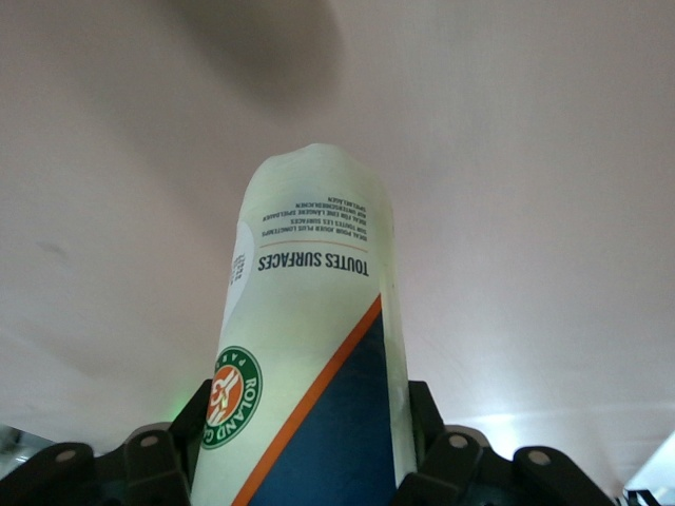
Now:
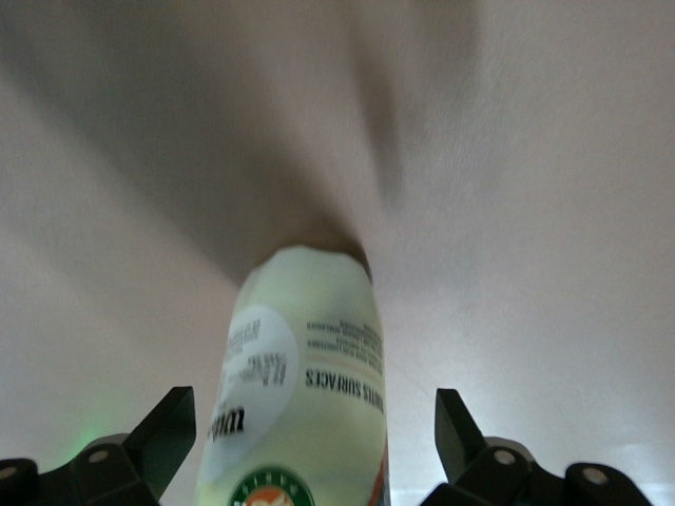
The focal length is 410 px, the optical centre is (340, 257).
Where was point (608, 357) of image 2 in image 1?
[533, 307]
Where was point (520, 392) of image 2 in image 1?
[486, 335]
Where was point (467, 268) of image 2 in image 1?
[430, 262]
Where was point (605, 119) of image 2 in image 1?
[477, 191]
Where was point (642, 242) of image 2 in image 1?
[521, 242]
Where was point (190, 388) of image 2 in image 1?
on the gripper
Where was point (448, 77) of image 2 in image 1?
[400, 183]
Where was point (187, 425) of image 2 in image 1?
on the gripper
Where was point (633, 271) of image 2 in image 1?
[524, 256]
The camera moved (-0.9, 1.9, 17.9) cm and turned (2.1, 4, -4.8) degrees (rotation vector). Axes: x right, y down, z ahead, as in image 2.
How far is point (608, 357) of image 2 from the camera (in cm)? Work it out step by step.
Same point in image 1: (533, 307)
Lens distortion: small
Without the rotation = (533, 307) rotated by (-2.1, -4, 4.8) degrees = (495, 335)
Shift in x = 495 - 608 = -113 px
Pixels from centre = 495 - 340 = 155 px
Depth = (focal length × move right - pixels from centre × move ahead) / shift = (410 × (-0.9) - 155 × 17.9) / (-113) = (-369 - 2774.5) / (-113) = -3143.5 / (-113) = 27.8 cm
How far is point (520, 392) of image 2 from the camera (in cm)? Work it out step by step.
Same point in image 1: (486, 335)
Lens distortion: small
Without the rotation = (486, 335) rotated by (-2.1, -4, 4.8) degrees = (448, 359)
Shift in x = 448 - 520 = -72 px
Pixels from centre = 448 - 340 = 108 px
Depth = (focal length × move right - pixels from centre × move ahead) / shift = (410 × (-0.9) - 108 × 17.9) / (-72) = (-369 - 1933.2) / (-72) = -2302.2 / (-72) = 32.0 cm
